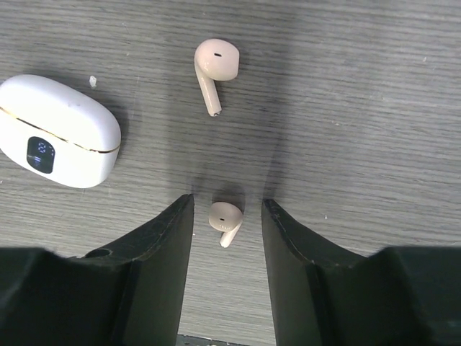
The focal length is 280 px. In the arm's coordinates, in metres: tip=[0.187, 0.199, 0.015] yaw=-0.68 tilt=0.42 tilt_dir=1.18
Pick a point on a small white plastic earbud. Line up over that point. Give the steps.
Small white plastic earbud: pixel (226, 216)
Spot straight below the gripper: (226, 206)
Gap right in the image ~ 0.000 m
Gap up in the image ~ -0.004 m
Image right, in the arm's axes = (cos(yaw), sin(yaw)) = (cos(-0.68), sin(-0.68)) = (0.778, -0.629)
Image up, in the arm's axes = (-sin(yaw), cos(yaw)) = (0.629, 0.778)
Move = gap right * image right + gap up * image up = 0.000 * (0.778, -0.629) + (-0.004) * (0.629, 0.778) = (-0.003, -0.003) m
New position = tip + move = (0.187, 0.199) + (-0.003, -0.003) = (0.184, 0.196) m
Distance to move = sqrt((-0.003)**2 + (-0.003)**2) = 0.004 m
Lined up before the move (within 0.02 m)? 0.004 < 0.02, so yes
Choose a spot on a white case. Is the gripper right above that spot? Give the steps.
White case: pixel (77, 130)
Spot straight below the gripper: (226, 206)
Gap right in the image ~ -0.060 m
Gap up in the image ~ 0.045 m
Image right, in the arm's axes = (cos(yaw), sin(yaw)) = (cos(-0.68), sin(-0.68)) = (0.778, -0.629)
Image up, in the arm's axes = (-sin(yaw), cos(yaw)) = (0.629, 0.778)
Move = gap right * image right + gap up * image up = -0.060 * (0.778, -0.629) + 0.045 * (0.629, 0.778) = (-0.018, 0.073) m
New position = tip + move = (0.187, 0.199) + (-0.018, 0.073) = (0.169, 0.272) m
Distance to move = sqrt((-0.018)**2 + 0.073**2) = 0.075 m
Lined up (within 0.02 m)? 0.075 >= 0.02, so no
